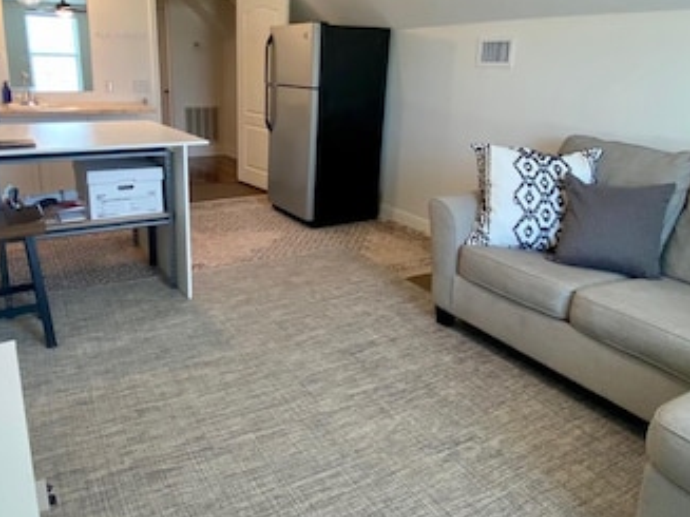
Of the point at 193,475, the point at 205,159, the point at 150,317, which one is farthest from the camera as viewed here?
the point at 205,159

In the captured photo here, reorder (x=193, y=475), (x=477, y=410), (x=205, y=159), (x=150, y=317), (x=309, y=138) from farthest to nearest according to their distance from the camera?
(x=205, y=159) → (x=309, y=138) → (x=150, y=317) → (x=477, y=410) → (x=193, y=475)

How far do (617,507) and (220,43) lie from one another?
6.52 m

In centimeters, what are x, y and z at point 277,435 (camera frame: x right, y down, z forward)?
(-27, 65, 216)

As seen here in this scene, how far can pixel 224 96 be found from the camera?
7.04 m

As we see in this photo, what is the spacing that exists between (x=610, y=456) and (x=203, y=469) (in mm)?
1447

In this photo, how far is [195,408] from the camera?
89.3 inches

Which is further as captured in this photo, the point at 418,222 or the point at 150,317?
the point at 418,222

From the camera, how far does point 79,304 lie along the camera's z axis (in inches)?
120

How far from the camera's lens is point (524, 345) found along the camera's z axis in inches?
103

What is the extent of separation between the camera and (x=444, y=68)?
417 centimetres

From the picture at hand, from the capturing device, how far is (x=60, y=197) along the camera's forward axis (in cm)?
298

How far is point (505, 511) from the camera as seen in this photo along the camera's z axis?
1.92 metres

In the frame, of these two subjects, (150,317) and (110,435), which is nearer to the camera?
(110,435)

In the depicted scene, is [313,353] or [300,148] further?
[300,148]

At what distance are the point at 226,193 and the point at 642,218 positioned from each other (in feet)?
13.0

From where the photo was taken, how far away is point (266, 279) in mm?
3525

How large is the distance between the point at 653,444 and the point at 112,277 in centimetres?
294

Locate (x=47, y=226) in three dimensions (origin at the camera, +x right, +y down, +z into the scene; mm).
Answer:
(-1507, -163, 2674)

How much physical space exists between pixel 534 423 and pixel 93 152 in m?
2.33

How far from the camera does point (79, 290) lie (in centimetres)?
324

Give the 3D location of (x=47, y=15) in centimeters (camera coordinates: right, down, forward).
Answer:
(-266, -216, 453)

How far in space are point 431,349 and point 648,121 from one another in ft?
5.53
